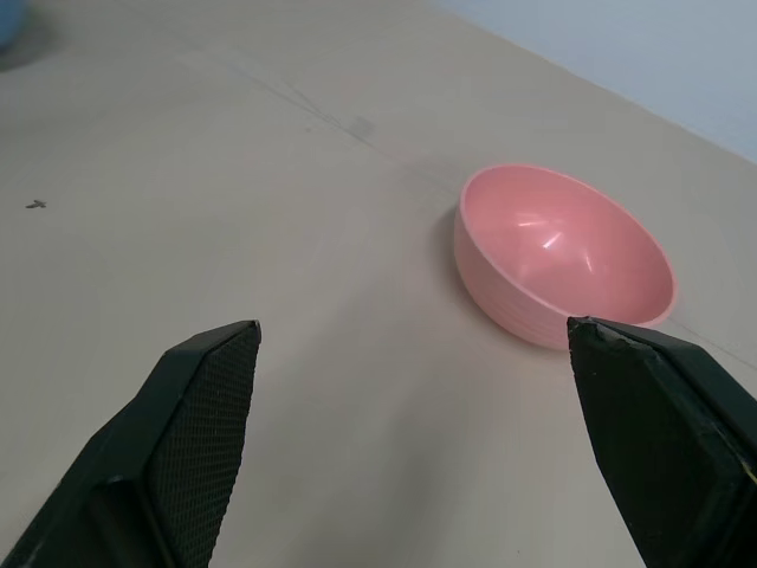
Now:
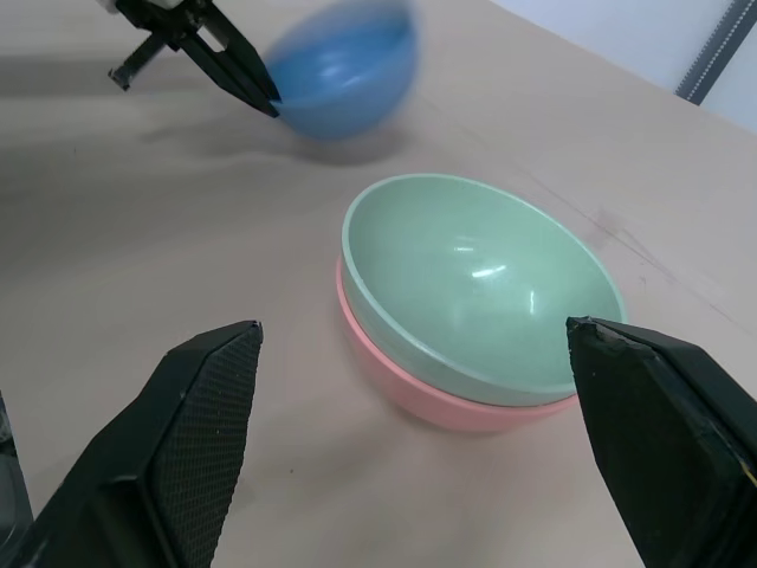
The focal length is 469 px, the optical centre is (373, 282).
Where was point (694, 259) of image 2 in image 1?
[360, 115]
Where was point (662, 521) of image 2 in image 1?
on the gripper
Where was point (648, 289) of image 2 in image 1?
[311, 142]
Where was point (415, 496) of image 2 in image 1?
[29, 342]
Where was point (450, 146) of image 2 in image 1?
[114, 37]
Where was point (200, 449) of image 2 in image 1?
on the gripper
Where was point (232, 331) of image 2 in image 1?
on the gripper
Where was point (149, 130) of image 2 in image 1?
out of view
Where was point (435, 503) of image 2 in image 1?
[52, 343]
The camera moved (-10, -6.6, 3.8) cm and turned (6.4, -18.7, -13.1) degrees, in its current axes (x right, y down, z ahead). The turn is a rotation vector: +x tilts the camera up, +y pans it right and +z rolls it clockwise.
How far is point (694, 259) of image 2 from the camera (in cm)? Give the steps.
Same point in image 1: (360, 115)
Lens distortion: small
With the camera's turn undone = (360, 115) rotated by (-6.4, 18.7, 13.1) degrees = (548, 183)
Disparity in x = 548 - 694 = -146 px
Pixels from centre = 548 - 373 = 175 px
Depth = (focal length · move right - pixels from centre · move ahead) / disparity = (469 · (-10) - 175 · 3.8) / (-146) = (-4690 - 665) / (-146) = -5355 / (-146) = 36.7 cm
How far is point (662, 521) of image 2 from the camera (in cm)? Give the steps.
Same point in image 1: it moves with the camera, so can't triangulate
Estimated depth ≈ 6.6 cm
